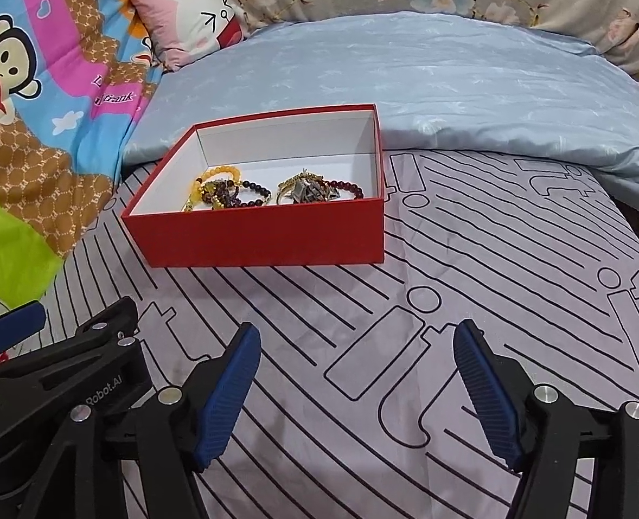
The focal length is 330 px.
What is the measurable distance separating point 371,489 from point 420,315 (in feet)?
0.413

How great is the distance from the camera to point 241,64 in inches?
26.14

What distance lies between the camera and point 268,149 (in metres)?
0.400

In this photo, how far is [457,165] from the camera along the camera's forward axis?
35.1 centimetres

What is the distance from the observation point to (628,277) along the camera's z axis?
0.208 m

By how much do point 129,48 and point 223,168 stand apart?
599mm

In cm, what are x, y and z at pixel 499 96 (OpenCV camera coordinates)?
(27.3, -25.1, 42.0)

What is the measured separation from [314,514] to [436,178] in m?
0.327

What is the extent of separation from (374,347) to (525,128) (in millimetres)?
335

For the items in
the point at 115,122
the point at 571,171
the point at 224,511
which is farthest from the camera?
the point at 115,122

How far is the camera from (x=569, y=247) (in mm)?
246

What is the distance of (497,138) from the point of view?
0.344m

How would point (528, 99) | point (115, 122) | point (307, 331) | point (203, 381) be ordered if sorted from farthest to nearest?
point (115, 122) → point (528, 99) → point (307, 331) → point (203, 381)

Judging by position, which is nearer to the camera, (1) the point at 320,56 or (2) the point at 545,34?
(1) the point at 320,56

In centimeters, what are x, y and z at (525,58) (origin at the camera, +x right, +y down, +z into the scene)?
(48.5, -48.7, 59.1)

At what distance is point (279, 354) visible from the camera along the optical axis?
228 mm

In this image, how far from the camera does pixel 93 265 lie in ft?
1.046

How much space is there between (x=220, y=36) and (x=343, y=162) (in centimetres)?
79.0

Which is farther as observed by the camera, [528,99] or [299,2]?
[299,2]

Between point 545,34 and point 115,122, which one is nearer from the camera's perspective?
point 115,122

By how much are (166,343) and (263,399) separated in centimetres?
9.7

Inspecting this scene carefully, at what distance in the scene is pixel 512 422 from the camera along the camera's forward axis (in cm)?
6.3

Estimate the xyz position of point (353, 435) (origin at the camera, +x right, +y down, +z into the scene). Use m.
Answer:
(0.018, 0.106, 0.182)
